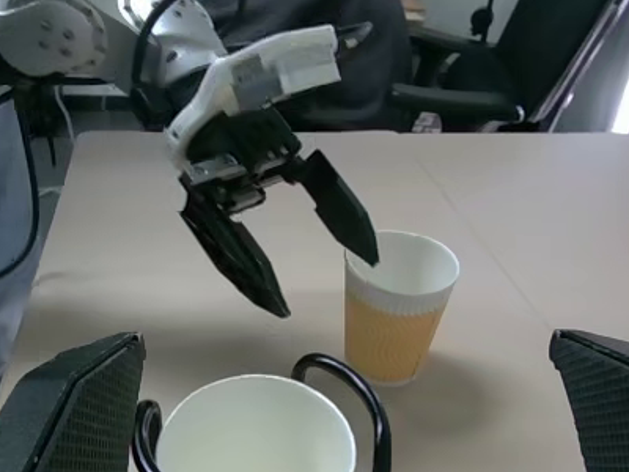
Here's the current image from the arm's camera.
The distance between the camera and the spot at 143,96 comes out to 35.5 cm.
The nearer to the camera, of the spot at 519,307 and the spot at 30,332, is the spot at 30,332.
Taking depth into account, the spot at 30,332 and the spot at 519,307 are 36.6 cm apart.
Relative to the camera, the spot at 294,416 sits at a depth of 25.3 cm.
